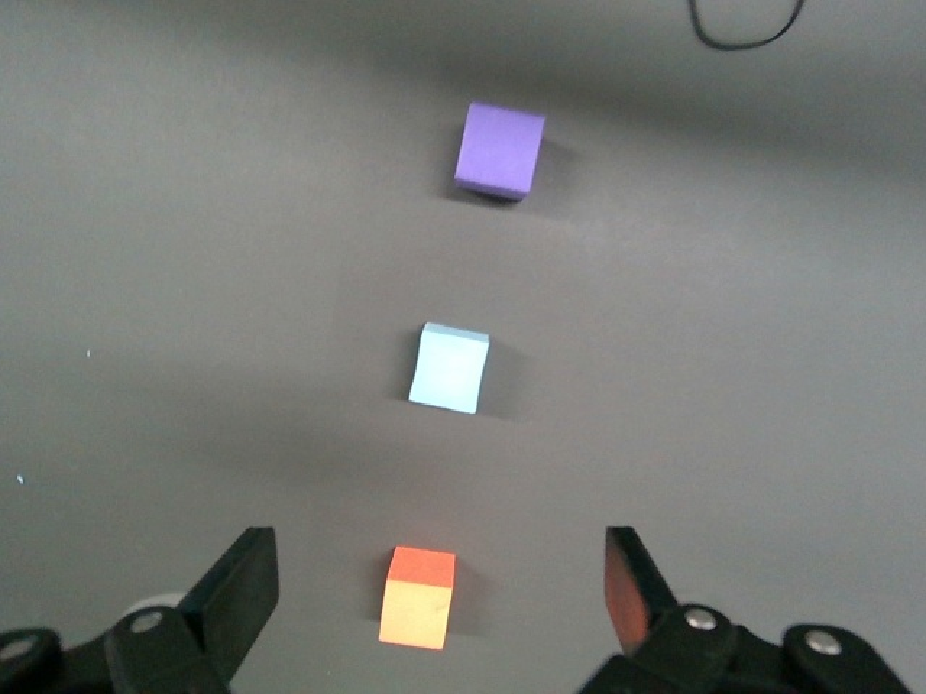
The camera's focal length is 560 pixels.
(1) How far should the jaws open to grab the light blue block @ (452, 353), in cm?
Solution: Approximately 5.5 centimetres.
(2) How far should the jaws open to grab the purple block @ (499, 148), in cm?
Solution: Approximately 6.0 centimetres.
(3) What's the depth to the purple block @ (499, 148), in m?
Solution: Approximately 0.449 metres.
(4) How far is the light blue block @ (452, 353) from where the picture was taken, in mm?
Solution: Approximately 471 millimetres.
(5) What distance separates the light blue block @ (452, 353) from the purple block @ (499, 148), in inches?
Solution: Approximately 6.7 inches.
